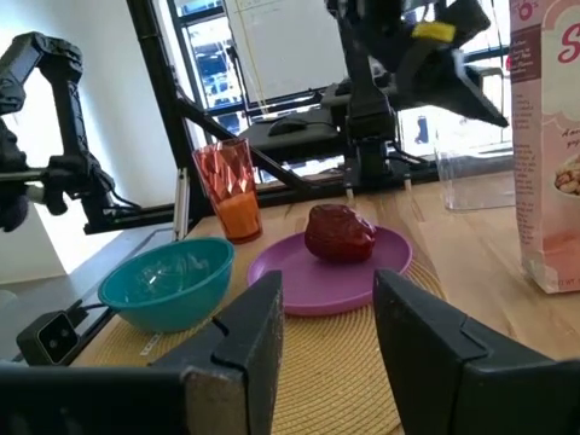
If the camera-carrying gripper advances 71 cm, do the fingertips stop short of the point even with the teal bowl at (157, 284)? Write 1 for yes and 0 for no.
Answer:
0
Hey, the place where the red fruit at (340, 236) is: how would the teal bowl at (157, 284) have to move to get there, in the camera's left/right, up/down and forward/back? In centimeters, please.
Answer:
Right 22.3 cm; up 6.1 cm; back 2.8 cm.
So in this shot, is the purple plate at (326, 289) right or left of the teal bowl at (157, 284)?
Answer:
Right.
